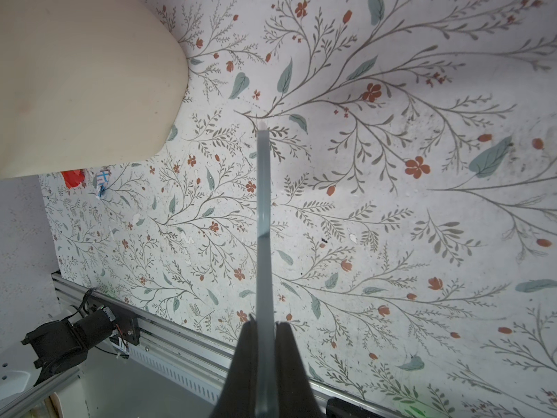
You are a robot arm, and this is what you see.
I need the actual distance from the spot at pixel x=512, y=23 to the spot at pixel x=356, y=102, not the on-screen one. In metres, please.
approx. 0.111 m

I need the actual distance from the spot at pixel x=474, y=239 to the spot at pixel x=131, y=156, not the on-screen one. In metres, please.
approx. 0.402 m

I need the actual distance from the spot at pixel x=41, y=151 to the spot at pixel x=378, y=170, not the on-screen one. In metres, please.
approx. 0.331 m

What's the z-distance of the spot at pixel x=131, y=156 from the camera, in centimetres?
approx. 32.0 cm

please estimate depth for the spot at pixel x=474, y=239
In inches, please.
approx. 8.3 in

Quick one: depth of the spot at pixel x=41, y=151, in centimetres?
approx. 22.0 cm

